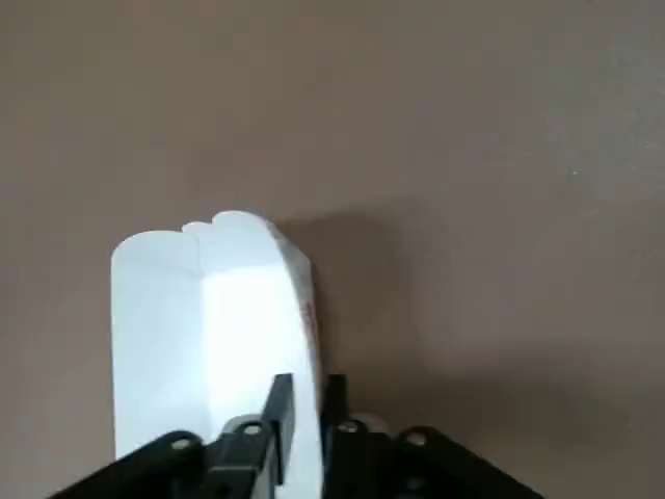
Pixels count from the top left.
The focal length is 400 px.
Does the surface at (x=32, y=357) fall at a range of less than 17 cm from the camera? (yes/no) No
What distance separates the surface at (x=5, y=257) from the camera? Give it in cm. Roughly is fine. The depth is 28 cm.
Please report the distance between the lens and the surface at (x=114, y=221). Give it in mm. I'd say 241 mm.
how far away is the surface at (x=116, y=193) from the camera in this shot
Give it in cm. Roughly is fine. Roughly 24 cm.
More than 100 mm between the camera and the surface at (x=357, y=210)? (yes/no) Yes
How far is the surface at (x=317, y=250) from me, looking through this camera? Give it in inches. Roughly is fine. Maybe 7 in.
